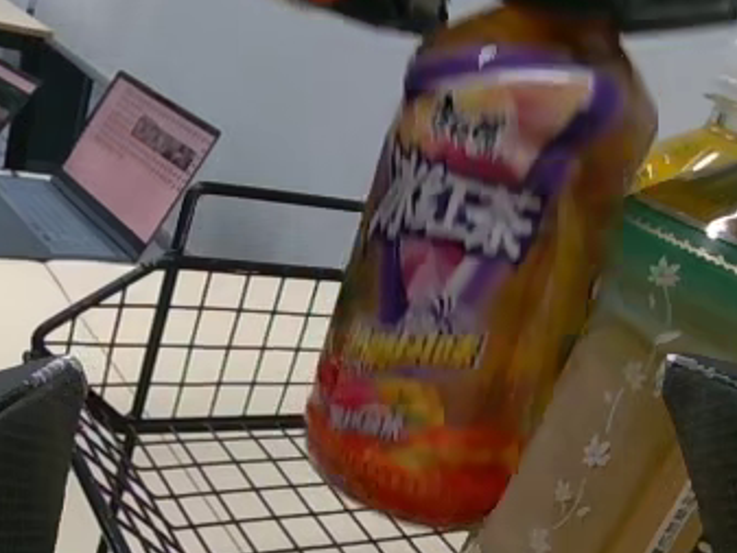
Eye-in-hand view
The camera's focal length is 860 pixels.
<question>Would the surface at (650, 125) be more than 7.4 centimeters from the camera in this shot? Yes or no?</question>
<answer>Yes.</answer>
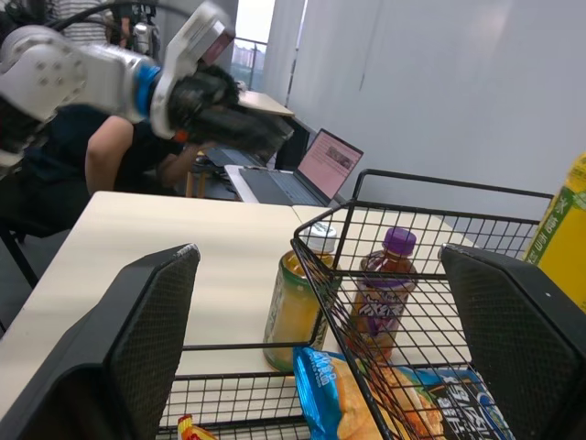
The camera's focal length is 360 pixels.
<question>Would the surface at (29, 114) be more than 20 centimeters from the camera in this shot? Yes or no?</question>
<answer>Yes.</answer>
